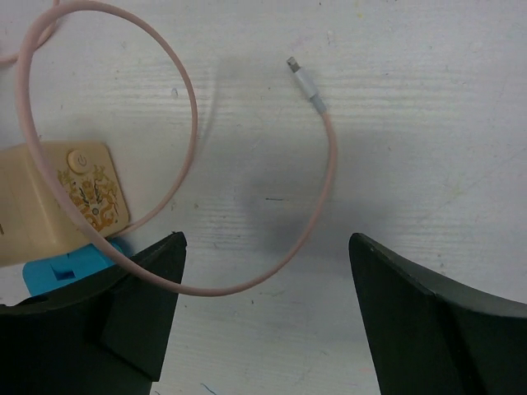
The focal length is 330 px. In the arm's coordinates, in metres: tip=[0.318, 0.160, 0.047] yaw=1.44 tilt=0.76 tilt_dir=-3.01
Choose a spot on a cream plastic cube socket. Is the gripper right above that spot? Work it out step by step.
Cream plastic cube socket: pixel (37, 230)
Going straight down, the gripper lands at: (282, 225)
Error right in the picture ≈ -0.107 m
Error up in the picture ≈ 0.004 m
Picture right, in the arm's axes = (cos(yaw), sin(yaw)) = (cos(1.44), sin(1.44)) = (0.130, 0.991)
Picture up, in the arm's axes = (-sin(yaw), cos(yaw)) = (-0.991, 0.130)
Move = error right · picture right + error up · picture up = -0.107 · (0.130, 0.991) + 0.004 · (-0.991, 0.130) = (-0.018, -0.106) m
New position = tip + move = (0.318, 0.160) + (-0.018, -0.106) = (0.300, 0.054) m
Length of the move = √((-0.018)² + (-0.106)²) = 0.108 m
Lined up (within 0.02 m)? 0.108 ≥ 0.02, so no
